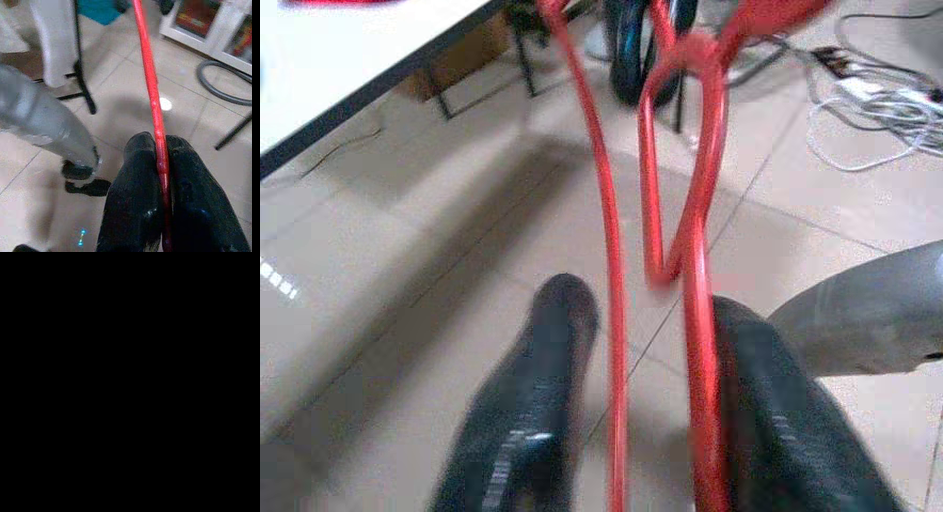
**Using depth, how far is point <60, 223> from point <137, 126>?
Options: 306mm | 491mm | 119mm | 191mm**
491mm

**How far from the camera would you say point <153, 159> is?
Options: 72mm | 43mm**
72mm

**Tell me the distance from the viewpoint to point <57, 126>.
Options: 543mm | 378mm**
378mm

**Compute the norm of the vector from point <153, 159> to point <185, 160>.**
11mm

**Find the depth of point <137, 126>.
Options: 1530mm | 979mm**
979mm

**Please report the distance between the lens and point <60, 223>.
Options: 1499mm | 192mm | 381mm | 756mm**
756mm

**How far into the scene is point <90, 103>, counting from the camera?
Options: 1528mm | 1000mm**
1000mm

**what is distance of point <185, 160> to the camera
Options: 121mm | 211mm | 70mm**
70mm

